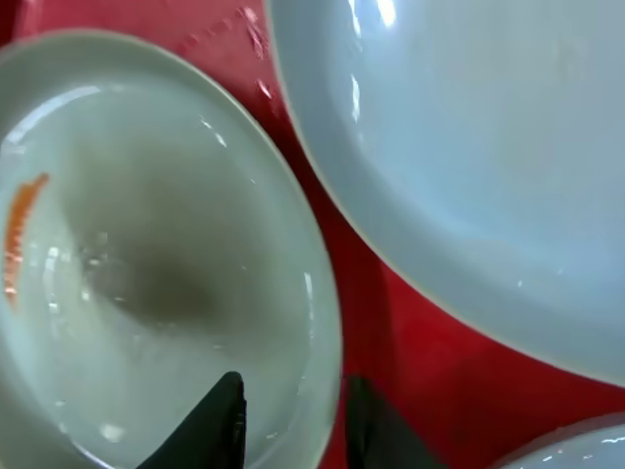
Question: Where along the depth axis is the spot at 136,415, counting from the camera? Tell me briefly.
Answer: About 6.9 in from the camera.

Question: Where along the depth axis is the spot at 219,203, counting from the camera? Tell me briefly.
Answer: About 5.6 in from the camera.

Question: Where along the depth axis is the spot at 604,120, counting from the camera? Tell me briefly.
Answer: About 4.2 in from the camera.

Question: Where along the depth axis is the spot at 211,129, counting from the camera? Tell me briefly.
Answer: About 5.3 in from the camera.

